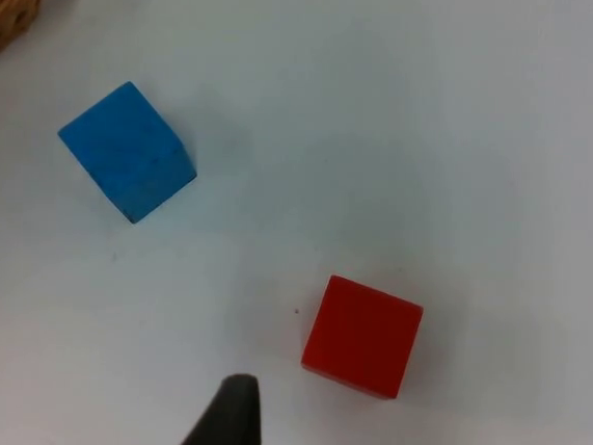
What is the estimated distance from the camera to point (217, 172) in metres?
0.389

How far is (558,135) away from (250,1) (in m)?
0.213

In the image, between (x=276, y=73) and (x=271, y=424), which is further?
(x=276, y=73)

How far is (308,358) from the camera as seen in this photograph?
309mm

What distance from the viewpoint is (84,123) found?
0.347 m

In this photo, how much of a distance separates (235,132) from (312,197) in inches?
2.52

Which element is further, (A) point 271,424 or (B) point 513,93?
(B) point 513,93

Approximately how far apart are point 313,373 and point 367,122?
0.158 m

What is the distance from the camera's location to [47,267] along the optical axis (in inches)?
14.69

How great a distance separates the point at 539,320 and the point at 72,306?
0.876 feet

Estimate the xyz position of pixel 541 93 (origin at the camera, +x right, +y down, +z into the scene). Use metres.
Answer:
(0.152, -0.080, 0.401)

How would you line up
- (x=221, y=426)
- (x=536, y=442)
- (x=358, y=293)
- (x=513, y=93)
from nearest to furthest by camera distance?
(x=221, y=426) < (x=358, y=293) < (x=536, y=442) < (x=513, y=93)

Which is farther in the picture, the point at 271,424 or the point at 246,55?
the point at 246,55

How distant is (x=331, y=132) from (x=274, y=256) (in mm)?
86

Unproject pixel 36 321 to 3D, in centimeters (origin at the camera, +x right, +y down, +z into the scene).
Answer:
(-15.0, 5.7, 36.4)

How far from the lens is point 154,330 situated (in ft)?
1.185

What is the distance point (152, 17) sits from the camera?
0.422m

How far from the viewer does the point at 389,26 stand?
41.7 cm

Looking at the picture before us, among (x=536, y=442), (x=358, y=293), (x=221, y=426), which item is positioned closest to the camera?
(x=221, y=426)

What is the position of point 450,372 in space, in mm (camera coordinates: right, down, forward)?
(85, 84, 351)

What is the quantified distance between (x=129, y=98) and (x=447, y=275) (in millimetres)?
205

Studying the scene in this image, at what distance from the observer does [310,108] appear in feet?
1.315

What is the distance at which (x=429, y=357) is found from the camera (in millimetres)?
354
